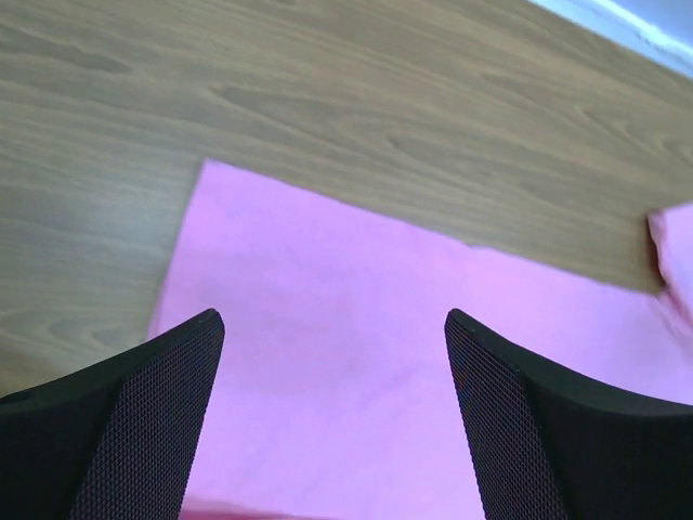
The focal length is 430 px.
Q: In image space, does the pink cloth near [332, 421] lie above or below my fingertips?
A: Below
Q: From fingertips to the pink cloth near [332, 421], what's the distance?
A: Roughly 0.179 meters
